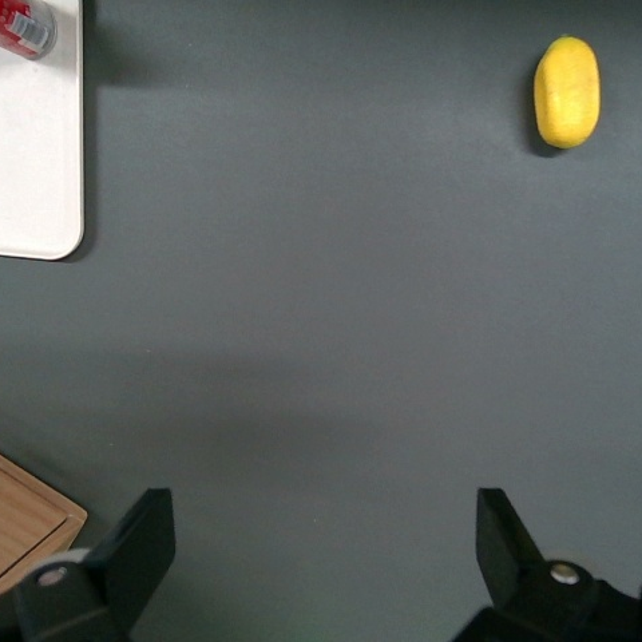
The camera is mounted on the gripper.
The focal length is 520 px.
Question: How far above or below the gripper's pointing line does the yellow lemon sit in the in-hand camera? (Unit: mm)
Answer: 215 up

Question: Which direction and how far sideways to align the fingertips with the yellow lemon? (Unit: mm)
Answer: 177 to the right

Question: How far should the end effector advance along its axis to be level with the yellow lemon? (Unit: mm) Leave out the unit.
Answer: 278

